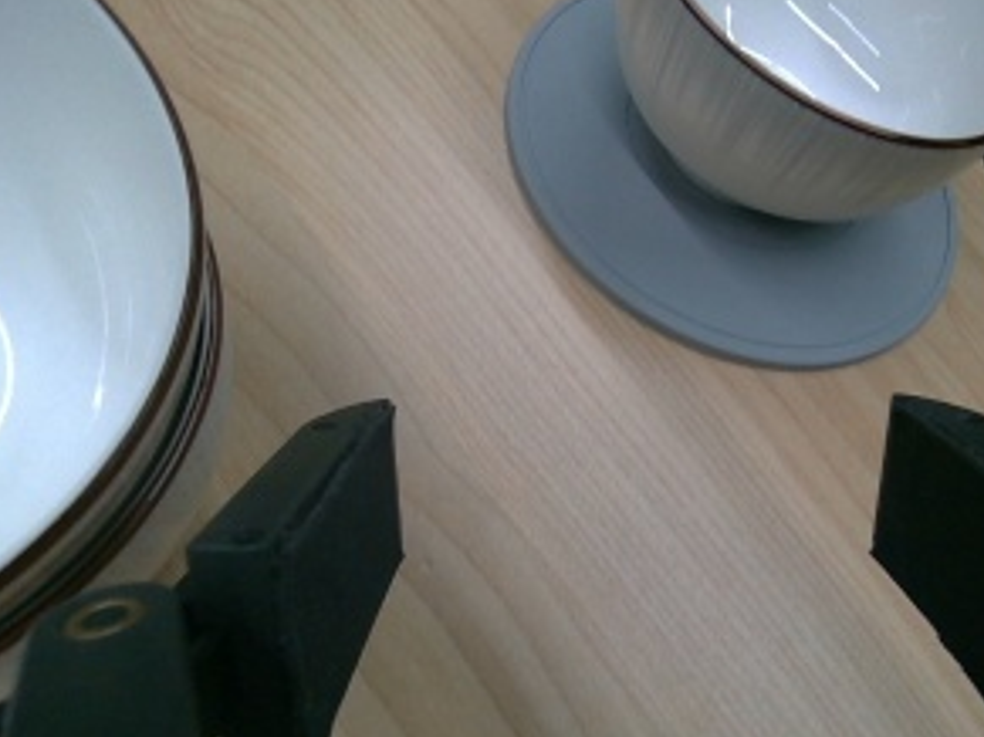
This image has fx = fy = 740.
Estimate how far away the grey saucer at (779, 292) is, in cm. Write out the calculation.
Real size ~ 14.8 cm
Opposite edges: (512, 84), (914, 328)
Size in pixels = sqrt((914 - 512)**2 + (328 - 84)**2) = 470 px
Depth = focal length * real size / size in pixels = 740 * 14.8 / 470 = 23.3 cm
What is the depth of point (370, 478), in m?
0.087
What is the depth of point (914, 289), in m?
0.240
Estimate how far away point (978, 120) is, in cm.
19.6
